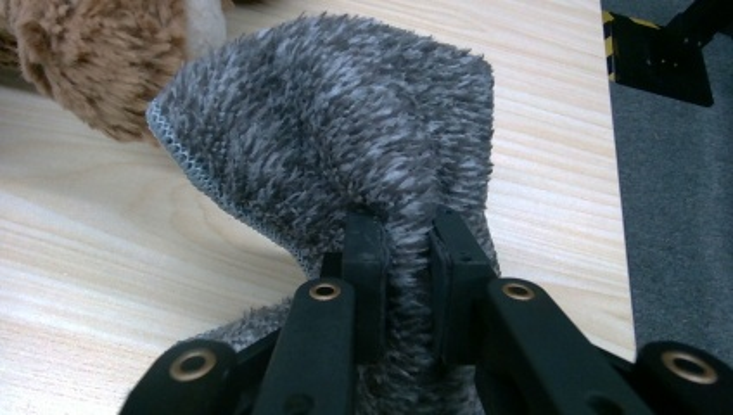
How far is it from the cloth seen at (346, 111) over to the surface at (540, 313)? In cm, please.
=> My estimate is 5.5 centimetres.
Quick one: depth of the surface at (687, 33)? In cm, please.
=> That's 121.2 centimetres.
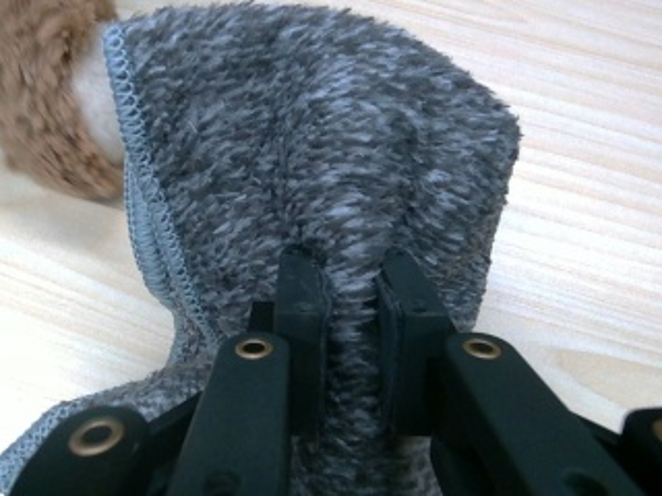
How far is it from the surface at (145, 156) over to the surface at (203, 275)? In cm, please.
=> My estimate is 2.9 centimetres.
Quick one: depth of the cloth seen at (309, 133)? In cm, please.
=> That's 9.0 centimetres.
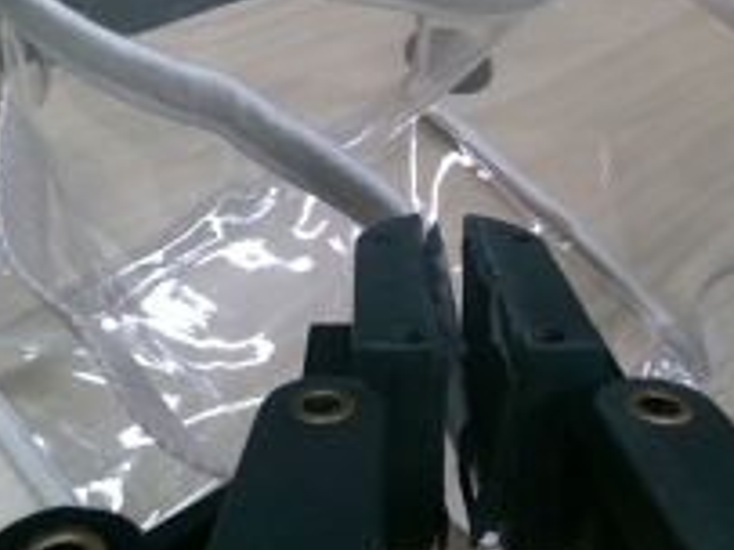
How far is it from the bag seen at (153, 284) over to the surface at (667, 139)? In cm, please.
=> My estimate is 28.8 centimetres.
Quick one: depth of the bag seen at (153, 284)? In cm, please.
=> That's 31.9 centimetres.
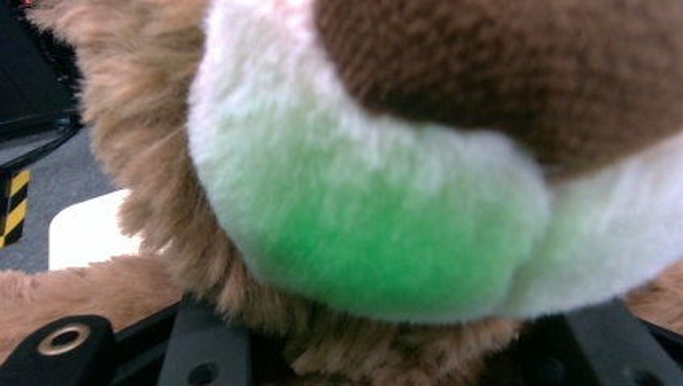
How far is it from the surface at (16, 61) over to the surface at (102, 258)? In cm, please.
=> My estimate is 134.3 centimetres.
Quick one: depth of the surface at (16, 76)? In cm, please.
=> That's 124.1 centimetres.
